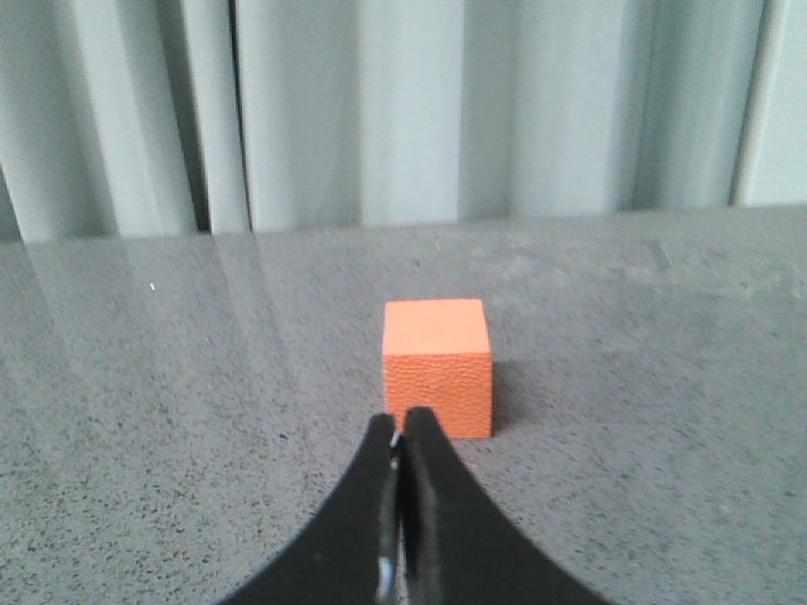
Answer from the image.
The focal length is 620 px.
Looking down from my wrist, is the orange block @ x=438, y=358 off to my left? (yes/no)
no
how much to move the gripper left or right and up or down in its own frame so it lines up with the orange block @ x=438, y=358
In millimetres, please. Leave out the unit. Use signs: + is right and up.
(19, -83)
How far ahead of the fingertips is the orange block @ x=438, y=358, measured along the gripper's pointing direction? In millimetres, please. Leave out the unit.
203
